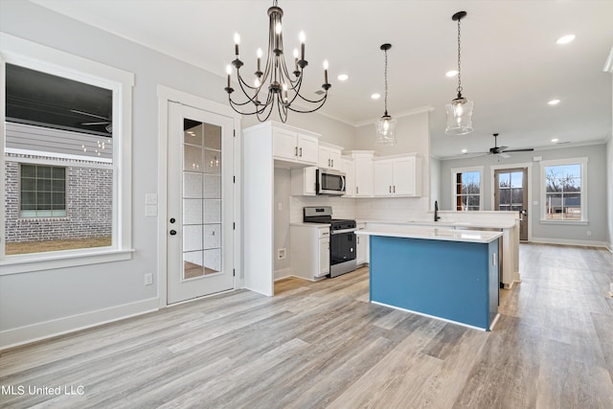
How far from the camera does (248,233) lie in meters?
4.08

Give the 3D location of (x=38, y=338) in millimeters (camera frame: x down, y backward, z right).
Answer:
(1165, -2549, -2325)

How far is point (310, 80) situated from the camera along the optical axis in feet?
14.2

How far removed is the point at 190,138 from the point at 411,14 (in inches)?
108

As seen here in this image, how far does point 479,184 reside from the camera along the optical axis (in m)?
10.2

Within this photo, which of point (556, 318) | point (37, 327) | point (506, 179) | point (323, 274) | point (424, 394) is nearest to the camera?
point (424, 394)

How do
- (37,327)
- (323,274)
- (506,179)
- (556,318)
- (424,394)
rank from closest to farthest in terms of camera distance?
(424,394) < (37,327) < (556,318) < (323,274) < (506,179)

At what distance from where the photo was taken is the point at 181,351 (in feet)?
7.75

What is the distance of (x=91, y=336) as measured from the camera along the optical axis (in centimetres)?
262

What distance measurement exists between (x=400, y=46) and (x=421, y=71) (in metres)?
0.79

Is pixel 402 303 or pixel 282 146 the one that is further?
pixel 282 146

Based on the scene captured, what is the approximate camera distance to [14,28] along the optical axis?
96.9 inches

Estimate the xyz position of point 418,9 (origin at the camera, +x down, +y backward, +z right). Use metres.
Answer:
(-1.80, -2.71, 1.03)

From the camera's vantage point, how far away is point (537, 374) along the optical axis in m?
2.03

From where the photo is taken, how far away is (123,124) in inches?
119

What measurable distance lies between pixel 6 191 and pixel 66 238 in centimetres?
59

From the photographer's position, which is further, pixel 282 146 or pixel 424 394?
pixel 282 146

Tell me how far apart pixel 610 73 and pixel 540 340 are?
3.88 metres

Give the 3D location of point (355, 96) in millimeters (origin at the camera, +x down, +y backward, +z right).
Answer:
(-1807, -4898, 823)

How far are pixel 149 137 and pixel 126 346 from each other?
209cm

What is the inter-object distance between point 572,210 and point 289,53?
9502mm

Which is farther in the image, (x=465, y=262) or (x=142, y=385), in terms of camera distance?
(x=465, y=262)

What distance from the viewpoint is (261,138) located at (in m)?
3.92
